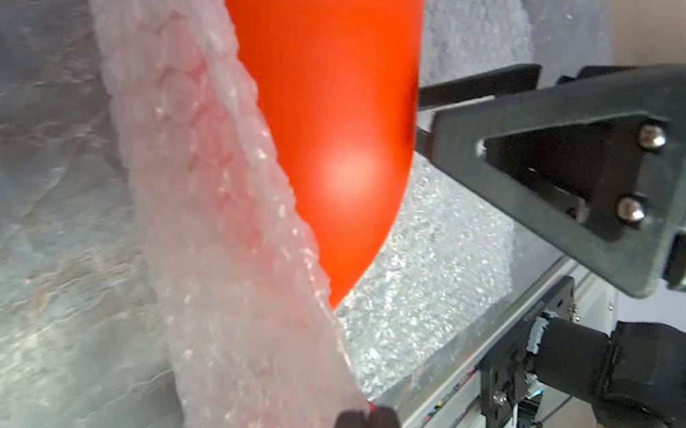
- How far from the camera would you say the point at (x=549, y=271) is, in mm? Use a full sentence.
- The camera is separated from the point at (x=549, y=271) by 489 mm.
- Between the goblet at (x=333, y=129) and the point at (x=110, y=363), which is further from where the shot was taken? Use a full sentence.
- Between the point at (x=110, y=363) and the goblet at (x=333, y=129), the one lying at greater depth is the point at (x=110, y=363).
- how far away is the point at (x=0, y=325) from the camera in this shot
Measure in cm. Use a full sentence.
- From the viewpoint of this photo, the point at (x=0, y=325) is 14.7 cm away.
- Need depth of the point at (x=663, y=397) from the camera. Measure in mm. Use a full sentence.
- From the lens, the point at (x=663, y=397) is about 349 mm away.
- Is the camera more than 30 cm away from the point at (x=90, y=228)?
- No
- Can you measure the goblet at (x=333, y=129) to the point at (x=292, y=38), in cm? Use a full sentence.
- A string stretched from the goblet at (x=333, y=129) to the point at (x=292, y=38) would measure 2.5 cm.
